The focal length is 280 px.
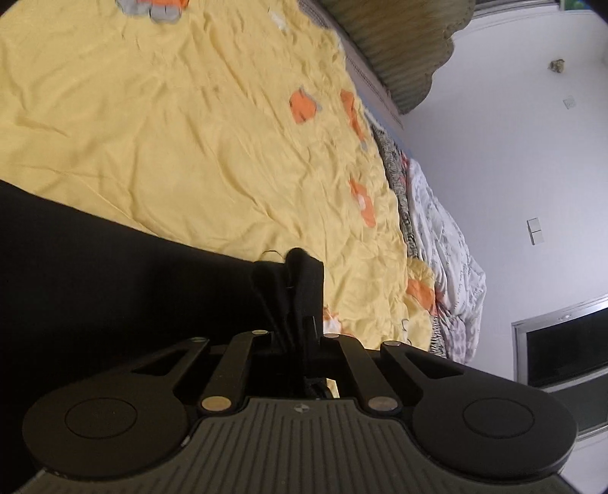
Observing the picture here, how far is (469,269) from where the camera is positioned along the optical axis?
936 millimetres

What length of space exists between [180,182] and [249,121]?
0.11 meters

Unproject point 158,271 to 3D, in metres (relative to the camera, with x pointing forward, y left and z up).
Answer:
(0.142, 0.078, -0.009)

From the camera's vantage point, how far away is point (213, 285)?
17.1 centimetres

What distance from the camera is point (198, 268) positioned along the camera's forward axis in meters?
0.17

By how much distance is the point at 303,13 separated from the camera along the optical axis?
518mm

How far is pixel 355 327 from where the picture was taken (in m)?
0.31

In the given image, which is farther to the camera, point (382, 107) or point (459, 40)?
point (459, 40)

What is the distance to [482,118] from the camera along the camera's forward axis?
1.52 metres

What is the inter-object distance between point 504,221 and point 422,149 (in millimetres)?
769

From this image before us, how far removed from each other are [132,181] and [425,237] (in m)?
0.79

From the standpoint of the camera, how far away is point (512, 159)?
143.6 centimetres

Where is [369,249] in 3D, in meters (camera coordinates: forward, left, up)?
(0.398, -0.098, 0.008)

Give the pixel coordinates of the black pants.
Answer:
[114,289]

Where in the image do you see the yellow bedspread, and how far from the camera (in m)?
(190,133), 0.181 m

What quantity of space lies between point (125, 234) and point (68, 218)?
34mm

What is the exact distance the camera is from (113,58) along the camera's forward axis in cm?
12.8

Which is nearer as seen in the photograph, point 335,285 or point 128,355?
point 128,355

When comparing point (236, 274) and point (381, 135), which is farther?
point (381, 135)
